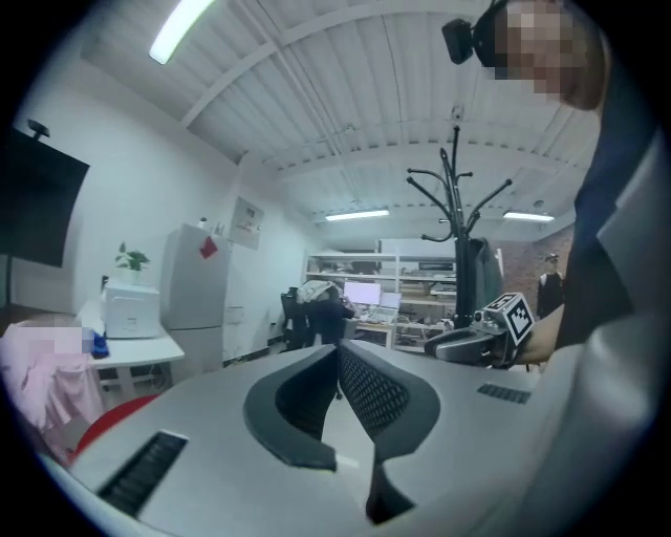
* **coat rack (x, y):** (457, 205)
